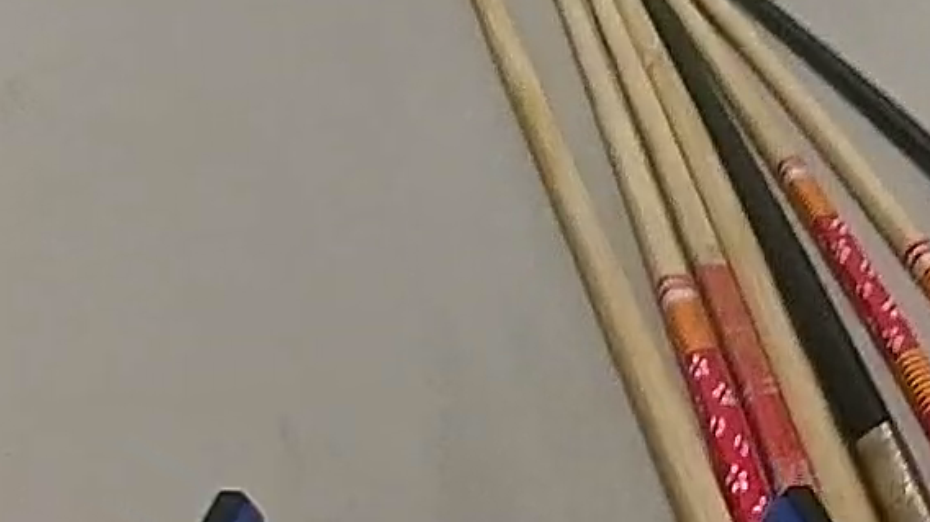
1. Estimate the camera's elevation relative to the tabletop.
13.3 centimeters.
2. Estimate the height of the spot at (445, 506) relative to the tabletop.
0.0 centimeters.
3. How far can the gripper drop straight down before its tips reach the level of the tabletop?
1.7 centimeters.
